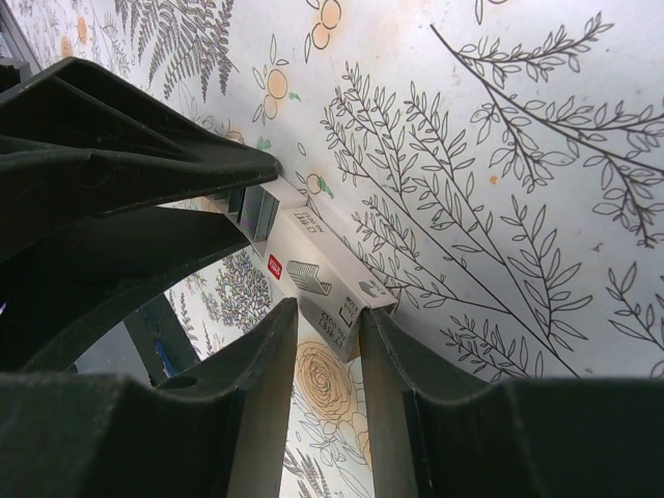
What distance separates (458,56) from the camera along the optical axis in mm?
108

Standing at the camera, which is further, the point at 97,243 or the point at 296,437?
the point at 296,437

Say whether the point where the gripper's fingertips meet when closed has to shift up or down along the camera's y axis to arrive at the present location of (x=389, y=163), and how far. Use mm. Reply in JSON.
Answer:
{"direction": "up", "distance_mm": 48}

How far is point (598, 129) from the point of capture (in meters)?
0.089

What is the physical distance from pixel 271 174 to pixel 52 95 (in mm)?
75

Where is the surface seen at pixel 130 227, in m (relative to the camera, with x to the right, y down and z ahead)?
(-0.080, -0.010, 0.161)

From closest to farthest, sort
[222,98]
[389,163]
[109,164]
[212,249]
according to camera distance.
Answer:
[109,164] < [389,163] < [212,249] < [222,98]

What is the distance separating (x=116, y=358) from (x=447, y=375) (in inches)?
19.01

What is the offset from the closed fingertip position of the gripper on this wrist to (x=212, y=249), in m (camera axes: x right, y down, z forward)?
(-0.048, -0.021, 0.018)

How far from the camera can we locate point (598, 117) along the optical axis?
89mm

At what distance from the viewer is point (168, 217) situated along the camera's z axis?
0.175 meters

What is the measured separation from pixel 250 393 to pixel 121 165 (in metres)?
0.078

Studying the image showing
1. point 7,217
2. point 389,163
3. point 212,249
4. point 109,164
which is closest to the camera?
point 7,217

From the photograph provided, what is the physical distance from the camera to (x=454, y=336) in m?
0.128

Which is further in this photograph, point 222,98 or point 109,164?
point 222,98

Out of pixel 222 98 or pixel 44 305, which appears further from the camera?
pixel 222 98

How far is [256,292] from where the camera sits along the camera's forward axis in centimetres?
20.8

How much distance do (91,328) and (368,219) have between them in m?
0.098

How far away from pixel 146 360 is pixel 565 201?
14.82 inches

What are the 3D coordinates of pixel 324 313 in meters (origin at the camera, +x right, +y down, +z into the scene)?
(-0.003, 0.022, 0.146)

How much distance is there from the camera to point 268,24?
158mm

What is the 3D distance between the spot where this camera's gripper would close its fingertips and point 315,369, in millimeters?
50

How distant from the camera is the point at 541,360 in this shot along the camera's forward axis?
11.0 centimetres

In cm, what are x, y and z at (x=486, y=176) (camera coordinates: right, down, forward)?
(4.1, -2.1, 11.0)

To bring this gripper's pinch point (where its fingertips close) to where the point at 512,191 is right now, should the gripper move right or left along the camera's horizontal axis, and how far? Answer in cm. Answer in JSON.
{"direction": "right", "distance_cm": 4.8}

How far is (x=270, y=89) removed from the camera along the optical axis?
0.545ft

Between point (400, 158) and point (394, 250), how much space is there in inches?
1.21
